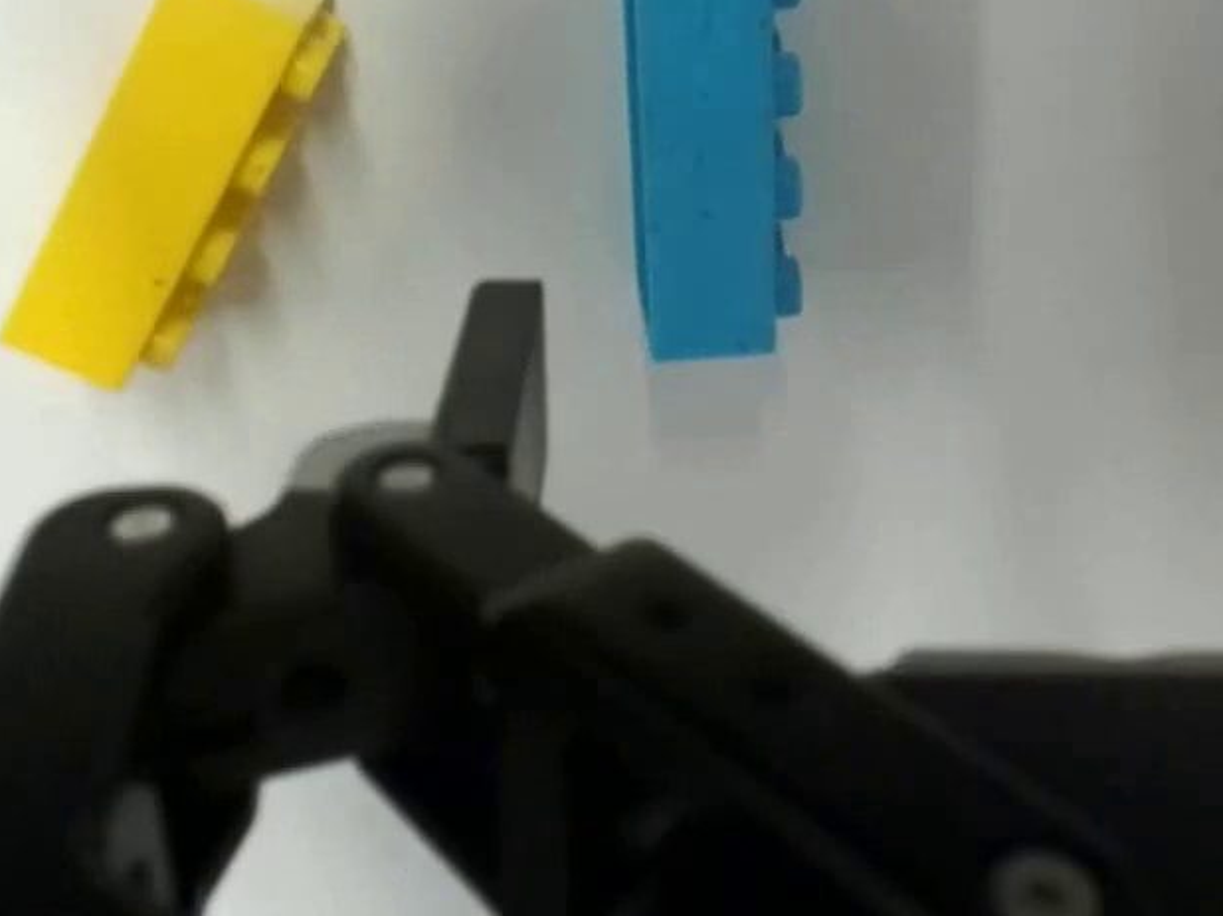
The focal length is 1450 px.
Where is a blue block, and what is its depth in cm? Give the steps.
Pixel: (703, 133)
Edge pixels: (630, 136), (784, 128)
Size in the image = √((784 − 630)² + (136 − 128)²) = 154 px
Actual size ≈ 2.2 cm
Distance from the camera = focal length × actual size ÷ size in the image = 1450 × 2.2 ÷ 154 = 20.7 cm
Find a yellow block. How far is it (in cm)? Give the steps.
Pixel: (165, 155)
Edge pixels: (95, 125), (258, 203)
Size in the image = √((258 − 95)² + (203 − 125)²) = 181 px
Actual size ≈ 2.5 cm
Distance from the camera = focal length × actual size ÷ size in the image = 1450 × 2.5 ÷ 181 = 20.0 cm
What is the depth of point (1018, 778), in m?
0.076
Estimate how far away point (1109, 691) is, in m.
0.093
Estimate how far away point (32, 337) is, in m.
0.210
